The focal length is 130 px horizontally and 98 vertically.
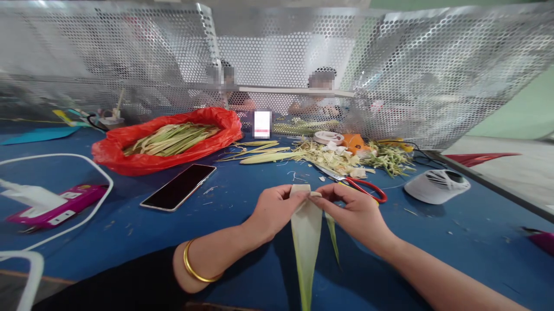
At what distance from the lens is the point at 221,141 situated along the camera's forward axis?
386 mm

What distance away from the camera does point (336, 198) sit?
0.239 meters

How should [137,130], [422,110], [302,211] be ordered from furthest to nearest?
[422,110], [137,130], [302,211]

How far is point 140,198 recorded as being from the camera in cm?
29.2

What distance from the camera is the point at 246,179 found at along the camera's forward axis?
36.3 cm

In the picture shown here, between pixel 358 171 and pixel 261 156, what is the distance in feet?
0.974

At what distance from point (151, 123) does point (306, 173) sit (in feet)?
1.722

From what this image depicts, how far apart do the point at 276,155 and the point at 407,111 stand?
0.528 m

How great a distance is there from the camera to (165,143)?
1.286 feet

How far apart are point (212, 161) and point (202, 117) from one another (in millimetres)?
264

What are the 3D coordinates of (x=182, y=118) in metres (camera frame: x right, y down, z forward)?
(-0.343, -0.185, 0.505)

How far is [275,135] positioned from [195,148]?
0.365 meters

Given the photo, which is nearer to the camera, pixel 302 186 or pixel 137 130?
pixel 302 186

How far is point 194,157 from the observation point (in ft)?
1.117

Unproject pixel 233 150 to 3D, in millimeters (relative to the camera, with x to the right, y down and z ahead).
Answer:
(-152, -24, 506)

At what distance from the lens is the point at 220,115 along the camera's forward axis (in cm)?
46.6

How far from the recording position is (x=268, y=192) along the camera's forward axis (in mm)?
224

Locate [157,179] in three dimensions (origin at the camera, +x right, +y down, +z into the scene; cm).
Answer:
(-31.0, 8.6, 35.5)

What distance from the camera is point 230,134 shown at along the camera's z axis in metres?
0.410

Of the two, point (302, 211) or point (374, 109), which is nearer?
point (302, 211)

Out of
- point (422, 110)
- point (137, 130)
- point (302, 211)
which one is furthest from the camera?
point (422, 110)

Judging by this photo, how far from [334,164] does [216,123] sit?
0.462 metres
